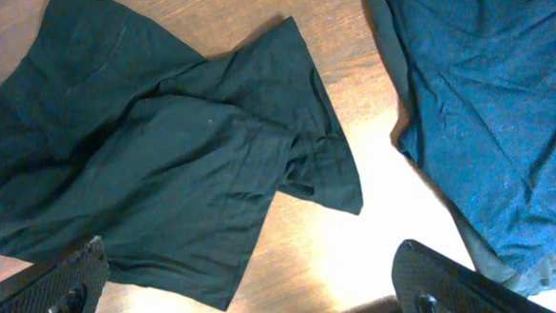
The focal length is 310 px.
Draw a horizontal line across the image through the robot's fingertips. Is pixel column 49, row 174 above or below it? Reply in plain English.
Pixel column 49, row 174 appears above the robot's fingertips in the image.
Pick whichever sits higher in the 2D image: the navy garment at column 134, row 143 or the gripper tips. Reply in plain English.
In the 2D image, the navy garment at column 134, row 143 appears higher than the gripper tips.
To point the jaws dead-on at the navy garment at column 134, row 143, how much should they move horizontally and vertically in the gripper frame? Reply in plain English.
It's 14.4 centimetres left and 9.0 centimetres down.
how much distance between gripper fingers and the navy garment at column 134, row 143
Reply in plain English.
32.2 centimetres in a straight line.
